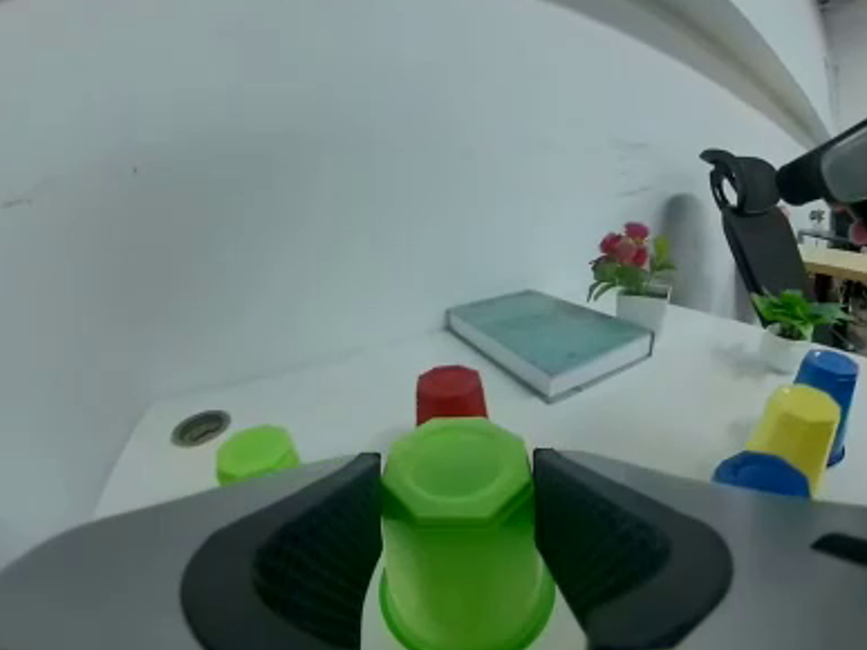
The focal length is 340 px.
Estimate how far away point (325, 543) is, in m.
0.066
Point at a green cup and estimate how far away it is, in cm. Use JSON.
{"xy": [258, 451], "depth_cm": 16.4}
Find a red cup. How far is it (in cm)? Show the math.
Pixel: (446, 391)
Edge pixels: (418, 397), (482, 388)
Size in the image = sqrt((482 - 418)^2 + (397 - 388)^2) = 65 px
Real size ≈ 4.3 cm
Distance = focal length * real size / size in the image = 340 * 4.3 / 65 = 22.5 cm
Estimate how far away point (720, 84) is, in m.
0.869
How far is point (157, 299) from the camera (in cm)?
32.9
